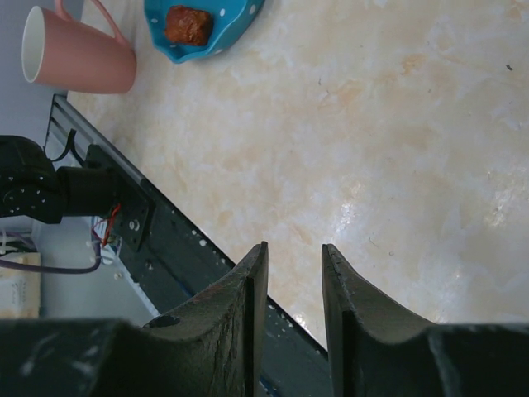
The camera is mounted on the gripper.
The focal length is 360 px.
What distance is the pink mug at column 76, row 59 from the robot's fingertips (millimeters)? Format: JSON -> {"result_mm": 393}
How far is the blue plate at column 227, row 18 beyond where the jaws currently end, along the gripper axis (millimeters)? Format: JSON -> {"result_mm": 259}
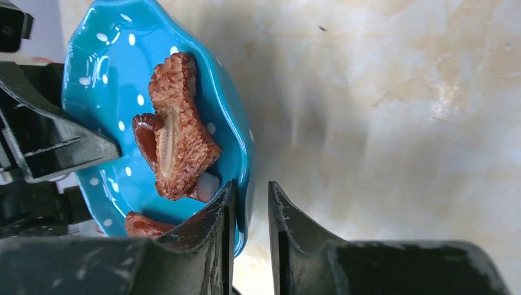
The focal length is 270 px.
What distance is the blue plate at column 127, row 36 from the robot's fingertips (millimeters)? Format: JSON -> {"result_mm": 138}
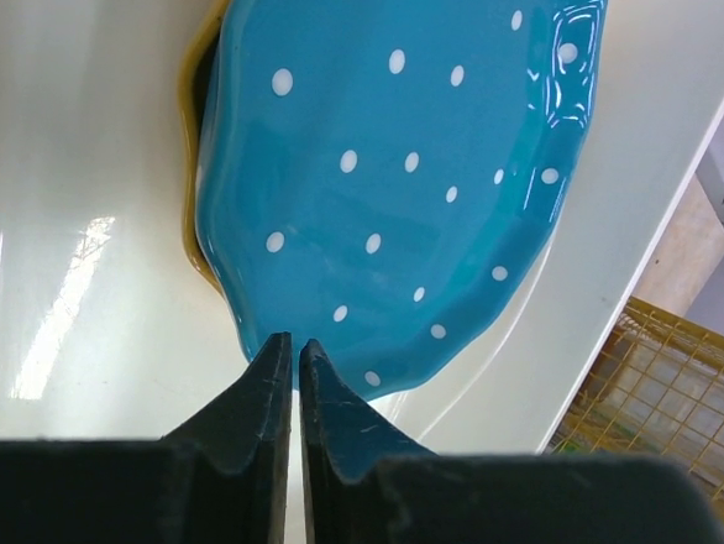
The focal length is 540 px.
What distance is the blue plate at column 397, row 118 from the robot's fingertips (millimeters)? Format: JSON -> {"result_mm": 92}
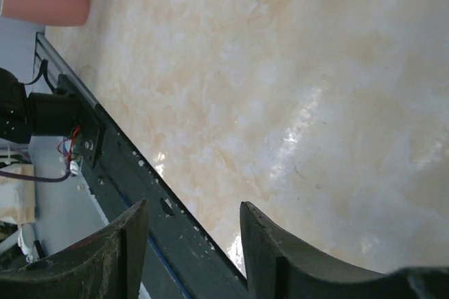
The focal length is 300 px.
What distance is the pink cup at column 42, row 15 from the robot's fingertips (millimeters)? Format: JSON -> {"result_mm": 376}
